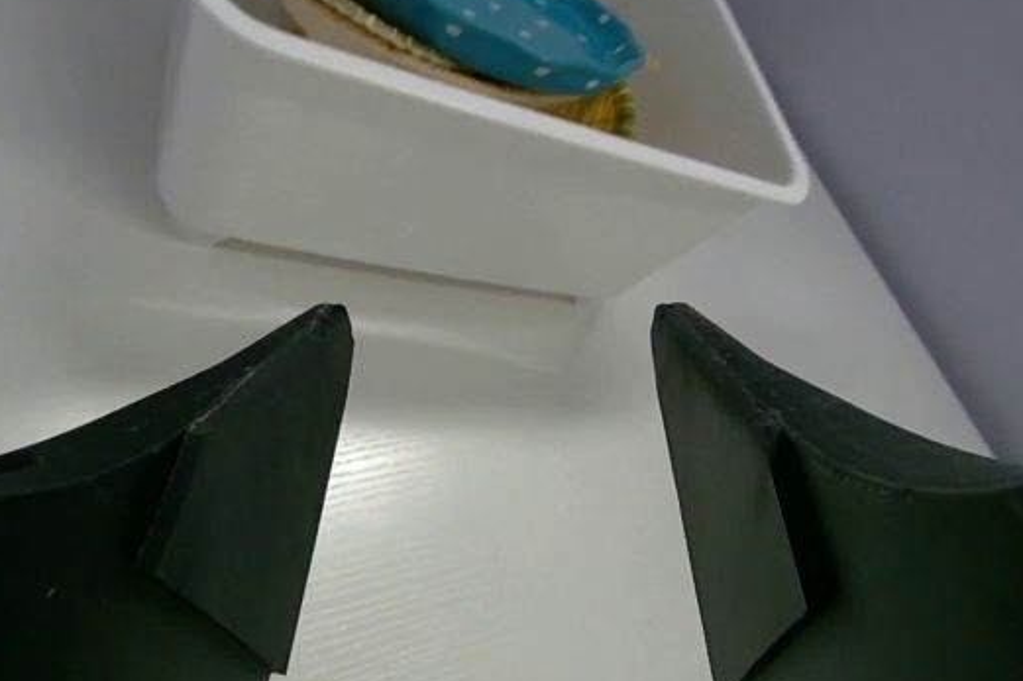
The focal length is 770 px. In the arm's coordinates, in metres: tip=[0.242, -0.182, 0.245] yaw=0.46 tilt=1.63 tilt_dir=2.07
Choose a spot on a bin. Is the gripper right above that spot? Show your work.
Bin: at (385, 173)
Spot straight below the gripper: (201, 631)
Gap right in the picture ~ 0.009 m
Gap up in the picture ~ 0.166 m
Picture right, in the arm's axes = (cos(yaw), sin(yaw)) = (cos(0.46), sin(0.46)) = (0.896, 0.444)
Picture up, in the arm's axes = (-sin(yaw), cos(yaw)) = (-0.444, 0.896)
Move = gap right * picture right + gap up * picture up = 0.009 * (0.896, 0.444) + 0.166 * (-0.444, 0.896) = (-0.066, 0.153) m
Goal = tip + move = (0.242, -0.182) + (-0.066, 0.153) = (0.176, -0.029) m
Distance to move = sqrt((-0.066)**2 + 0.153**2) = 0.167 m
Lined up (within 0.02 m)? 0.167 >= 0.02, so no
